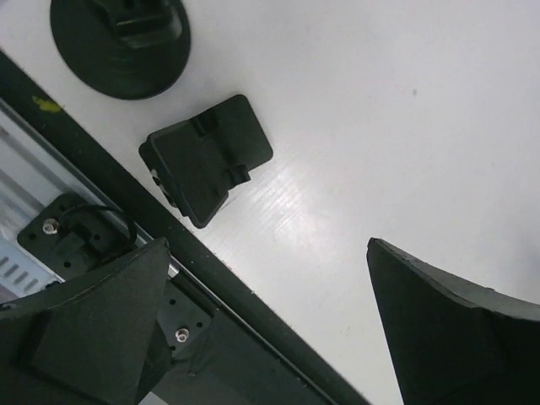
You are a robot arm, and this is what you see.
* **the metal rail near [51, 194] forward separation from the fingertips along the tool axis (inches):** 5
